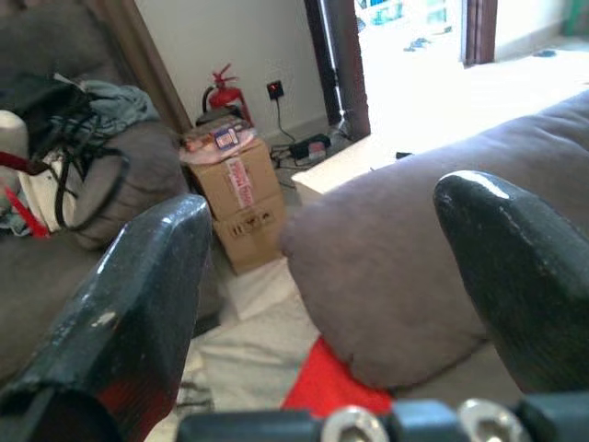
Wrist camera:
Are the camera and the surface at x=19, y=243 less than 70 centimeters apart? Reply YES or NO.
NO
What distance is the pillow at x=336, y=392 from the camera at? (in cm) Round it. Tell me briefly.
Close to 44 centimeters.
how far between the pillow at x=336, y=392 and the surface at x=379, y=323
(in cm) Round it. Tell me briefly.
Approximately 11 centimeters.
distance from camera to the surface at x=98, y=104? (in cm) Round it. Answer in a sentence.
Its depth is about 104 centimeters.
